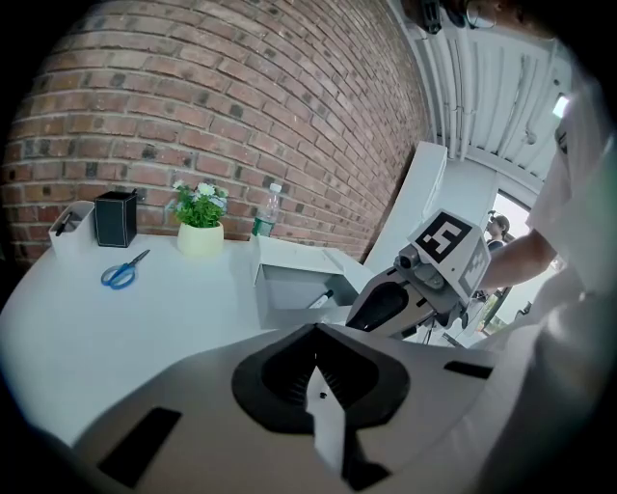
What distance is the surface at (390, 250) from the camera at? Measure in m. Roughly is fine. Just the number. 1.20
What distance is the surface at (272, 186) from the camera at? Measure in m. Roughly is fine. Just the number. 0.40
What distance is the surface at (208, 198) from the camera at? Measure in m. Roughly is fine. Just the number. 0.28
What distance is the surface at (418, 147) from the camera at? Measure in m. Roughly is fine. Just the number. 0.99
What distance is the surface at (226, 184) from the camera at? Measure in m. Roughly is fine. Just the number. 0.40
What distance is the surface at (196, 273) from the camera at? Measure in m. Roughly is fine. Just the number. 0.27
